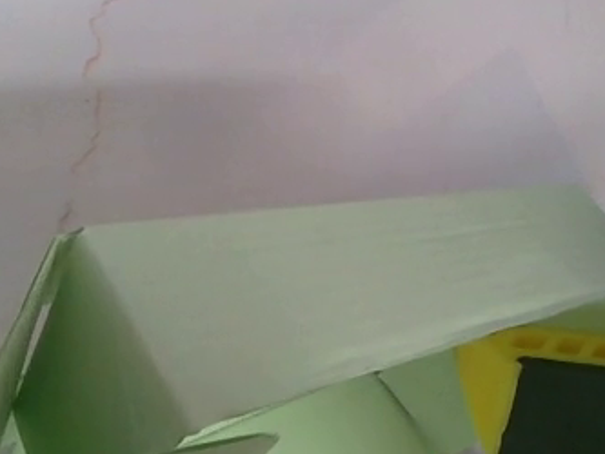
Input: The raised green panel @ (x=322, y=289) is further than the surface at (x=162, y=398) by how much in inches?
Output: 1.1
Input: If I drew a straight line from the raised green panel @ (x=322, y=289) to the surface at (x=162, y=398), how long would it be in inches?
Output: 1.5
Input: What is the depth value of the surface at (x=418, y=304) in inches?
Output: 5.1
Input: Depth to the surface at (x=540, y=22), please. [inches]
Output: 18.5
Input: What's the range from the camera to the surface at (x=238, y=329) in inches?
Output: 4.1
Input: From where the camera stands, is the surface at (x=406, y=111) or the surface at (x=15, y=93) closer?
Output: surface at (x=15, y=93)
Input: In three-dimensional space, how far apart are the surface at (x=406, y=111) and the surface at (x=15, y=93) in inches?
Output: 7.2
